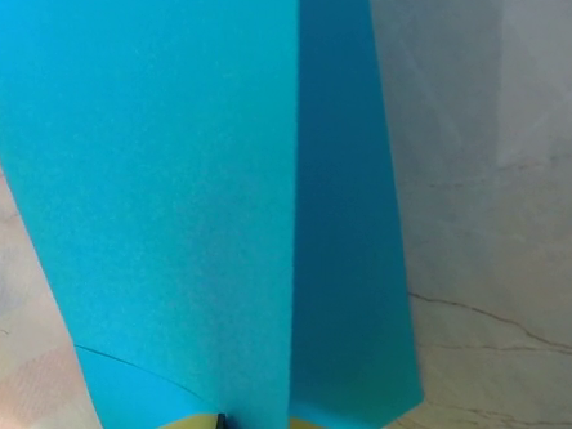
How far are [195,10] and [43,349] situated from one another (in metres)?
0.152

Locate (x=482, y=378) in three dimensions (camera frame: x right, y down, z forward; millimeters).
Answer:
(30, 25, 80)

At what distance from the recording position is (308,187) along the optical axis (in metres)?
0.080

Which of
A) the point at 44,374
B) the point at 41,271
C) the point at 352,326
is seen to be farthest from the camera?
the point at 44,374

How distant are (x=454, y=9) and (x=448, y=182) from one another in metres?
0.022

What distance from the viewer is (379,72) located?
0.248 ft

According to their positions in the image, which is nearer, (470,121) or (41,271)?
(470,121)

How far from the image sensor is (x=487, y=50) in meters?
0.067

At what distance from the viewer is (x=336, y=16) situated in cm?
7.3

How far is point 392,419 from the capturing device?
0.089 m

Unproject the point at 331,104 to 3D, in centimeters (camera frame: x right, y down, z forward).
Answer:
(0.6, -1.6, 7.6)

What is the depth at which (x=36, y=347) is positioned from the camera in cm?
18.3

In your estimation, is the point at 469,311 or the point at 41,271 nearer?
the point at 469,311

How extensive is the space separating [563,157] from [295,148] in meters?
0.035

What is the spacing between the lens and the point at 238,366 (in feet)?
0.265

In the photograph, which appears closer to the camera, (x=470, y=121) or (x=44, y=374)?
(x=470, y=121)

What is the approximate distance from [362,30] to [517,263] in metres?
0.039

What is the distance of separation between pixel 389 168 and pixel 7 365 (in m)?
0.207

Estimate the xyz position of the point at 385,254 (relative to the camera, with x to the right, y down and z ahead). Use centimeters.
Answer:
(1.5, 0.6, 8.1)

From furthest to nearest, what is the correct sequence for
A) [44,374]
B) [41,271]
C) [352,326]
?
[44,374] > [41,271] > [352,326]

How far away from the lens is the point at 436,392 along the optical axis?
8.6cm

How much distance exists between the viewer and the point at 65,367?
173 millimetres
